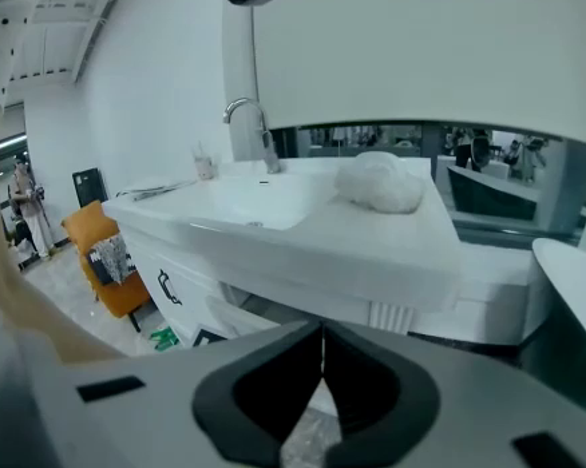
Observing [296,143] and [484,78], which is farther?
[296,143]

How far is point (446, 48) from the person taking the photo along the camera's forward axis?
0.40 metres

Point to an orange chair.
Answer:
[119, 297]

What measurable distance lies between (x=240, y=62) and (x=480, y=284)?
1341 mm

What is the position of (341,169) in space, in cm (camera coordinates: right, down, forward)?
(9.3, -12.6, 36.9)

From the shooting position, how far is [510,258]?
56.3 cm

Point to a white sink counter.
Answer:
[296,229]

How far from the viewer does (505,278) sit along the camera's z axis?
19.25 inches

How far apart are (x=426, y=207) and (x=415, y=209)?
1.6 centimetres

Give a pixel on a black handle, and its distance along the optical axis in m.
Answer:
[166, 285], 0.599 m

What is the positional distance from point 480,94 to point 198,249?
0.91m

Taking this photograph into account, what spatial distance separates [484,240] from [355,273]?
0.97m

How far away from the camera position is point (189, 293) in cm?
52.7

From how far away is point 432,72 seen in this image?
463 mm

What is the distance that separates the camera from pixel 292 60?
692mm

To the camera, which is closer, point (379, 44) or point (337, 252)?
point (337, 252)

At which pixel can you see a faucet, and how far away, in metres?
(270, 157), 0.641 metres

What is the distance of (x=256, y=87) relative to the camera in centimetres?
84.2

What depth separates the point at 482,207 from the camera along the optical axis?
1005 mm

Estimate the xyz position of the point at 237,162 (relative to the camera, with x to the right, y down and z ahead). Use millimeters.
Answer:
(-241, -300, 826)
